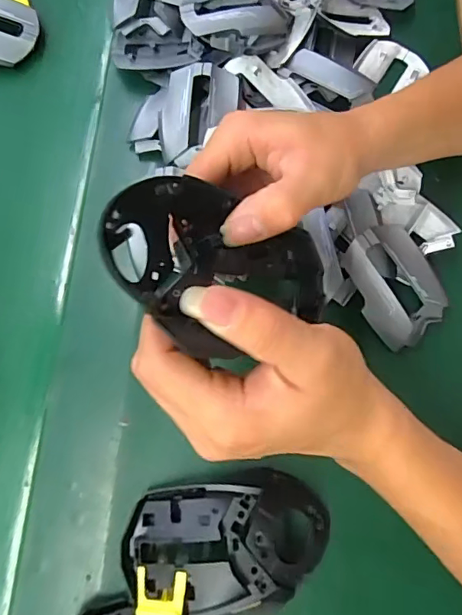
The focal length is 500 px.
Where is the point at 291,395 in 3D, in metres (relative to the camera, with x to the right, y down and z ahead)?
(0.027, 0.032, 0.223)

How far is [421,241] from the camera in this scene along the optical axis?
352 millimetres

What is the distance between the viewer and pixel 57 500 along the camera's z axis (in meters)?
0.350

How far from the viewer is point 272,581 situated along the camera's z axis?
31.8 centimetres

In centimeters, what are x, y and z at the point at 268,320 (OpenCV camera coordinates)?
(1.6, 0.1, 20.7)

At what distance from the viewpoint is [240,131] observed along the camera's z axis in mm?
238

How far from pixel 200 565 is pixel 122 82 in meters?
0.336

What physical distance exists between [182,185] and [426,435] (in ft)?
0.577

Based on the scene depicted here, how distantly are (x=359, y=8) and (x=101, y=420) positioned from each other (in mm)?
377

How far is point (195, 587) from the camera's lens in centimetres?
31.6

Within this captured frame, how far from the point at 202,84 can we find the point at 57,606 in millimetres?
352

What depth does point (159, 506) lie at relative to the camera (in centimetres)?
33.5

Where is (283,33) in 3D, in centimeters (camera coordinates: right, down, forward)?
(4.1, -21.8, 34.8)

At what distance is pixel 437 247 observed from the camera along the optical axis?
342mm

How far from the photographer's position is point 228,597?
1.024ft

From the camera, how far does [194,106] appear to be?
368 mm

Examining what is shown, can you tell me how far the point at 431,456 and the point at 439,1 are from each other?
0.432 m
